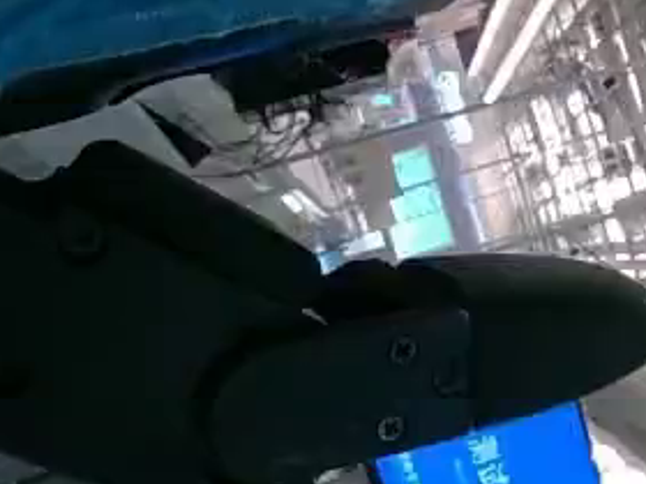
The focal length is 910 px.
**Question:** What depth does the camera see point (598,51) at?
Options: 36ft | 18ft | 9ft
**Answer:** 18ft

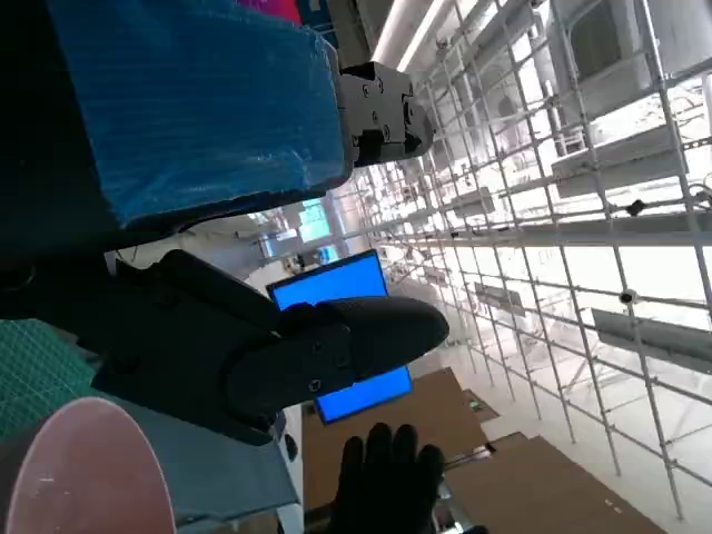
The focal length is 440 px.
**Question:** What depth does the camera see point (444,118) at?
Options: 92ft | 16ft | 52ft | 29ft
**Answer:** 16ft

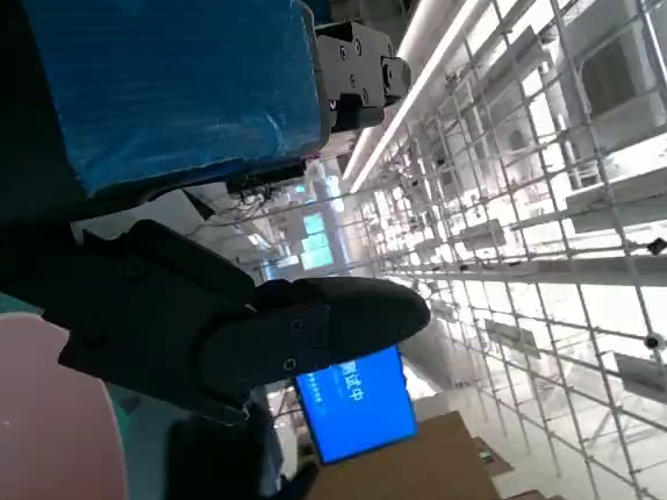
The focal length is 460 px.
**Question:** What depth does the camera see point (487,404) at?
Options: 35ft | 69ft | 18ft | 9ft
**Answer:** 18ft

